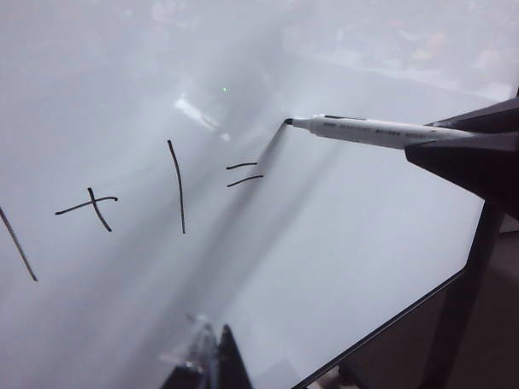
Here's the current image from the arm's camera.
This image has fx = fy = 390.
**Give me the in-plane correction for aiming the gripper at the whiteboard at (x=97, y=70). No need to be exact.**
3 inches to the left / 1 inch up

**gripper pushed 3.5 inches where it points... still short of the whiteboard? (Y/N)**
Y

